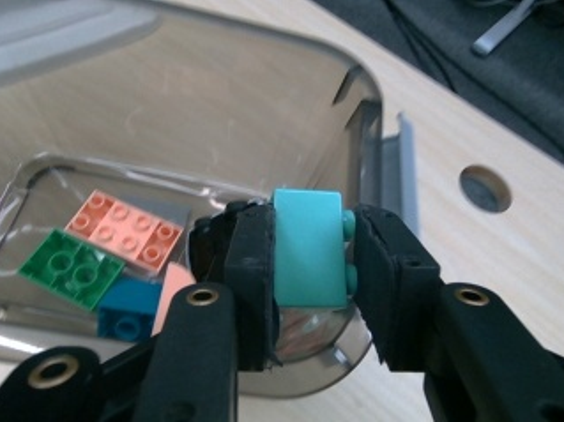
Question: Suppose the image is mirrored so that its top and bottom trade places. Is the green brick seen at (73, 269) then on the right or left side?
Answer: Left

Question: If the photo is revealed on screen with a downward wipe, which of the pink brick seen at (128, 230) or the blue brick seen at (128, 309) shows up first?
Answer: The pink brick

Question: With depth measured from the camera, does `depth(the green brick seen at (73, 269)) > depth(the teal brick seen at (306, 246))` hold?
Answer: Yes

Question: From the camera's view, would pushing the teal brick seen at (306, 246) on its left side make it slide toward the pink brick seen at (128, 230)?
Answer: No

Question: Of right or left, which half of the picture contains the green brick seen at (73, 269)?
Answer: Left

